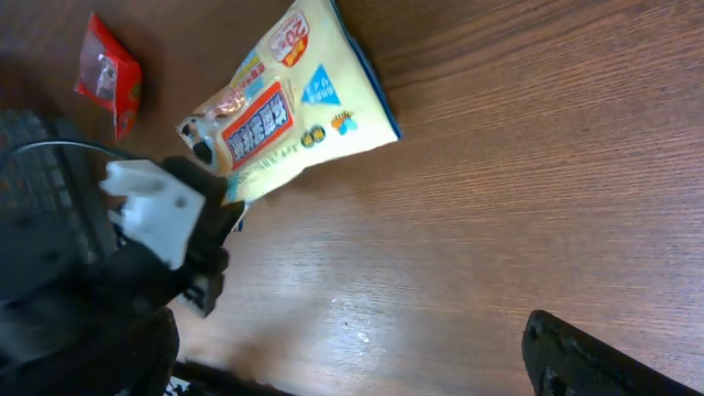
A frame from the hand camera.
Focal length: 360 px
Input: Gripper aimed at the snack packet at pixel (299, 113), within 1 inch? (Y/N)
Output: N
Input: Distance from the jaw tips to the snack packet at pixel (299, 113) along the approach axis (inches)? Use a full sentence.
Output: The remaining forward travel before the fingers are even with the snack packet at pixel (299, 113) is 8.2 inches.
